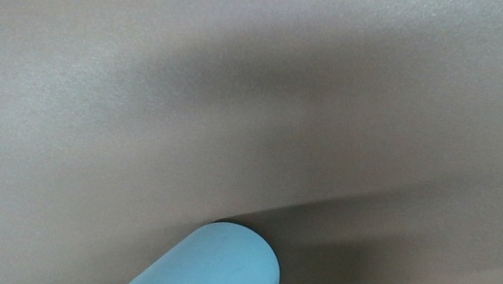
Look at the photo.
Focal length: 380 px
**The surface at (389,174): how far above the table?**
It's 0 mm up.

